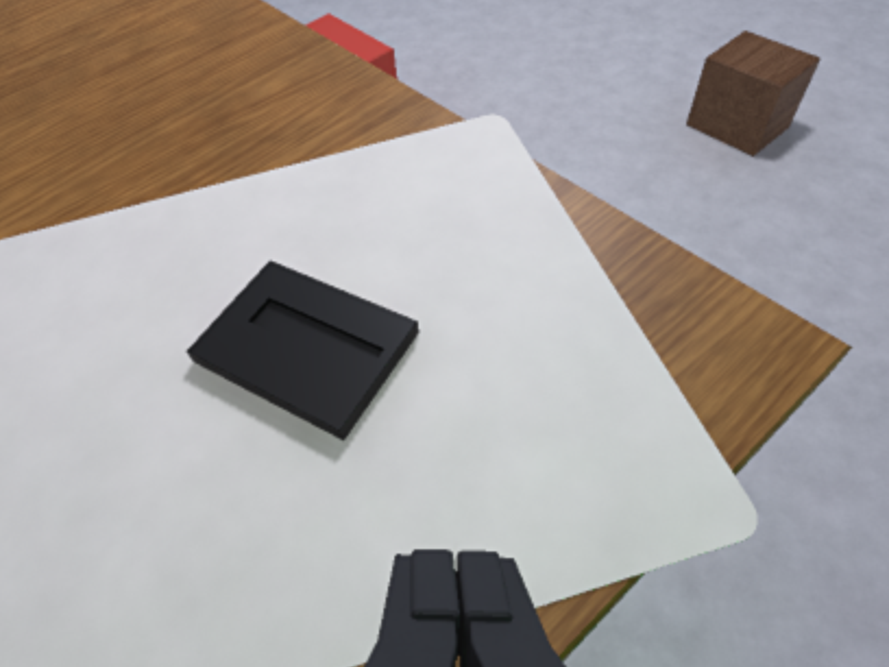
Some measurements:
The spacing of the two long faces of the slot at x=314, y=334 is 21 mm.
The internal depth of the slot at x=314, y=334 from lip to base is 4 mm.
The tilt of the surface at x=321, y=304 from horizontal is 1 deg.
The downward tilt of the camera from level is 54 deg.
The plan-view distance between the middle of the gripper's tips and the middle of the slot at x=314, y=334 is 201 mm.
